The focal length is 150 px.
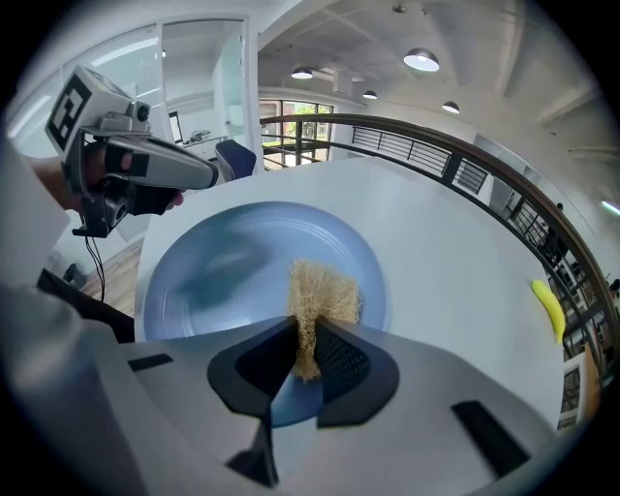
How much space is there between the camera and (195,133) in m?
2.382

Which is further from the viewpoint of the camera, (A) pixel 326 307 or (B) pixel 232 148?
(B) pixel 232 148

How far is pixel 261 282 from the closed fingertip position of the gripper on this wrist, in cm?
8.3

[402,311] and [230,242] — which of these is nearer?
[402,311]

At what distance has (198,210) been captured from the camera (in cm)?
27.1

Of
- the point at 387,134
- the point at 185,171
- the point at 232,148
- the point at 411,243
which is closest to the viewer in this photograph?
the point at 185,171

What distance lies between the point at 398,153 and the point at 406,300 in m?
7.791

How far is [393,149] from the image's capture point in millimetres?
5463

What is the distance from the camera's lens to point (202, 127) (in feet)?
7.935

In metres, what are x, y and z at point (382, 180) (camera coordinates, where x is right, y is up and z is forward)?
(0.235, 0.212, 0.429)

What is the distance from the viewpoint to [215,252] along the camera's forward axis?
0.180 meters

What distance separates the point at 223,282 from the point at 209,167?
13.1cm

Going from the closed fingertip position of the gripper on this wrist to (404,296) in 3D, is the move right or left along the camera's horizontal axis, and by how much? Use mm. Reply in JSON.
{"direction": "right", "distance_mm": 120}

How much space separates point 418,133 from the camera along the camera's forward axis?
1.813 ft

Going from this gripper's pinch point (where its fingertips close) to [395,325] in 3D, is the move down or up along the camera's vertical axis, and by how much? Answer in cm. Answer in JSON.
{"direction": "down", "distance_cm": 3.0}

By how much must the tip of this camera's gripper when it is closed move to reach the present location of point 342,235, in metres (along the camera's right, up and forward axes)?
(0.048, 0.065, 0.076)

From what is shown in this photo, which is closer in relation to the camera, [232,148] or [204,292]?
[204,292]

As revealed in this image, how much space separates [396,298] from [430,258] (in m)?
0.114

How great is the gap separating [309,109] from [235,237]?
7117 millimetres

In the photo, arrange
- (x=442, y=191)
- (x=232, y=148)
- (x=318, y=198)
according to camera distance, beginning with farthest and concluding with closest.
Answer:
1. (x=232, y=148)
2. (x=442, y=191)
3. (x=318, y=198)

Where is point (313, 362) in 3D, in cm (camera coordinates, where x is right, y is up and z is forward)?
(0.3, -9.2, 9.7)

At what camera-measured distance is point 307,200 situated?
0.303 metres

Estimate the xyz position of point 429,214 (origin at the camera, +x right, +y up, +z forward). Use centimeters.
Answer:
(29.4, 7.6, 29.9)

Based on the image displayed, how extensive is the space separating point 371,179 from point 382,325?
443 mm

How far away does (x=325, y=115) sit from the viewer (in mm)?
951

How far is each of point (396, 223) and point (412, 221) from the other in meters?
0.047

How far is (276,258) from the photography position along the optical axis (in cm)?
19.1
